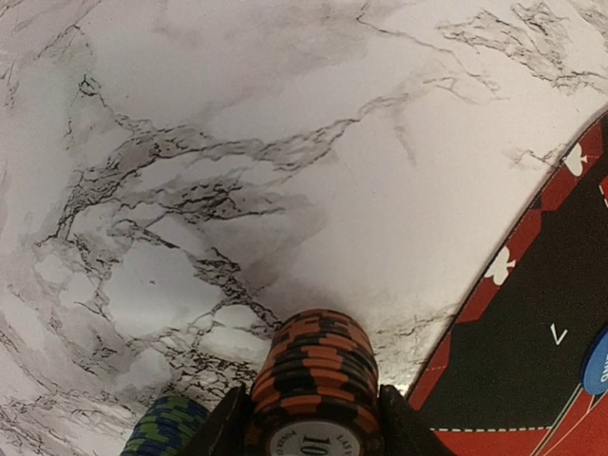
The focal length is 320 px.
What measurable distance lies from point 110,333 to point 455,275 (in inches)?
6.05

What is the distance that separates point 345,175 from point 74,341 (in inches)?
6.09

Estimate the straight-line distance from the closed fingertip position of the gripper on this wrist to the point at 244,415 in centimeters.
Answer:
2.2

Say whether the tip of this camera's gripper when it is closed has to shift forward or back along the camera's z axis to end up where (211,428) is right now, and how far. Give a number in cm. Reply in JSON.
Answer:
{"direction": "back", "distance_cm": 2.6}

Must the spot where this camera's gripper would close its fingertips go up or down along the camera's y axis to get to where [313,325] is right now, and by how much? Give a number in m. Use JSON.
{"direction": "up", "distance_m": 0.022}

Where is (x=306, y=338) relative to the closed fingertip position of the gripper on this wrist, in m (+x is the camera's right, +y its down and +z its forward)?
(-0.002, -0.020, 0.005)

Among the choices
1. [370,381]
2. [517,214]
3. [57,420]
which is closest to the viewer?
[370,381]

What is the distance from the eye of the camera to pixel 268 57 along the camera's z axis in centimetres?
10.4

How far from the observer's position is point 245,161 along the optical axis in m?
0.11

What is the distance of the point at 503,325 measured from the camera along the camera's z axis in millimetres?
116

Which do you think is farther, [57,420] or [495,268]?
[57,420]

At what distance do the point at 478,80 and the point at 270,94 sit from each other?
80mm

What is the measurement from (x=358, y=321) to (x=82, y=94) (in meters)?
0.15

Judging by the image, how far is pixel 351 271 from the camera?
0.12 m

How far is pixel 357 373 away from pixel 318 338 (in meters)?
0.02

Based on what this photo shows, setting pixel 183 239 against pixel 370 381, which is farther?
pixel 183 239

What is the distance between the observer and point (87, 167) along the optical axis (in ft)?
0.37

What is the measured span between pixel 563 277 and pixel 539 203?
38mm

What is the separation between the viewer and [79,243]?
119 mm

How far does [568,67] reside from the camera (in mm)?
98

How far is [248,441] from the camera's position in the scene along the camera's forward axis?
0.08 meters

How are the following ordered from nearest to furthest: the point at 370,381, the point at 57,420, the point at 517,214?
the point at 370,381 → the point at 517,214 → the point at 57,420

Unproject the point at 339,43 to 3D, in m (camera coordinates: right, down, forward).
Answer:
(0.011, -0.070, 0.103)

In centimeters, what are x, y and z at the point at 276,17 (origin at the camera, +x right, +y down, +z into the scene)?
(-1.2, -8.1, 10.1)

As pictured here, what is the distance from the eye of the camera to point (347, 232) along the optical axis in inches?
4.50

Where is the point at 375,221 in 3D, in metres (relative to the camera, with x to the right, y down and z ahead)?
(0.023, -0.005, 0.113)

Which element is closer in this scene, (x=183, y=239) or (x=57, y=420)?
(x=183, y=239)
